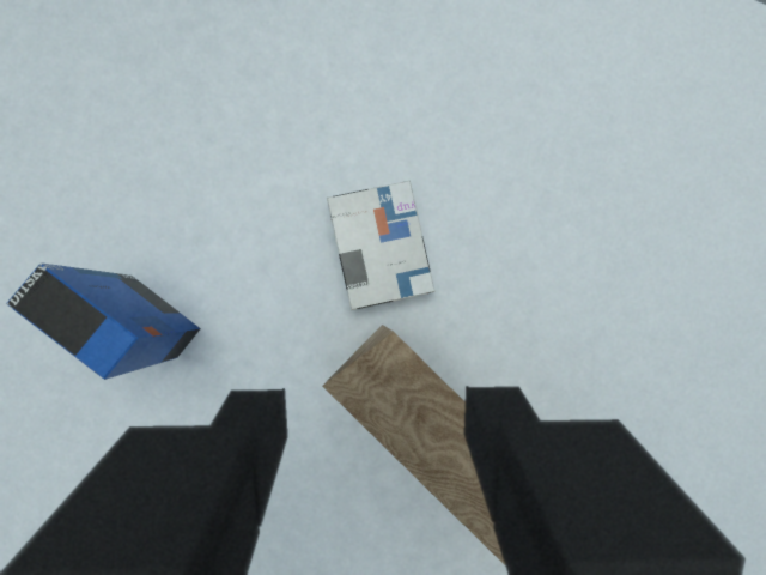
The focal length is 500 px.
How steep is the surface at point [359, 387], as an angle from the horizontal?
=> Roughly 59°.
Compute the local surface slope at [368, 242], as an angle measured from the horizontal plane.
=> Roughly 0°.
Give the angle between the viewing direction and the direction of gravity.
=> Roughly 4°.
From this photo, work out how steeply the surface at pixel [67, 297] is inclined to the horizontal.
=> Roughly 0°.
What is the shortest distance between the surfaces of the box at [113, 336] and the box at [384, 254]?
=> Roughly 9.0 cm.
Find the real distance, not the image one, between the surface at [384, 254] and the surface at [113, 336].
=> Roughly 14.6 cm.
